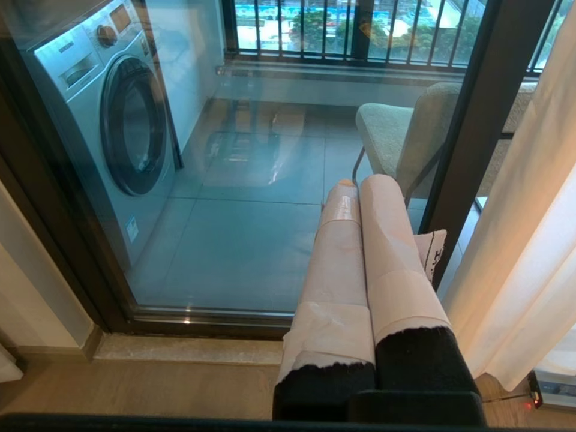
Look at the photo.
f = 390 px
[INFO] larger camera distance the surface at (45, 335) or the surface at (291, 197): The surface at (45, 335)
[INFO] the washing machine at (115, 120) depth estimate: 82.7 centimetres
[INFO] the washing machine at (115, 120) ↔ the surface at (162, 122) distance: 9.5 centimetres
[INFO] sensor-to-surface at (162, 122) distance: 82.1 centimetres
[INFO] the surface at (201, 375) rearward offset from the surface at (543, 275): 54.2 centimetres
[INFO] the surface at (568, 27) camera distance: 42.4 centimetres
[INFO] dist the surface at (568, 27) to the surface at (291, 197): 60.9 centimetres
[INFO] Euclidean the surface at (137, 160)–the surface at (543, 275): 86.2 centimetres
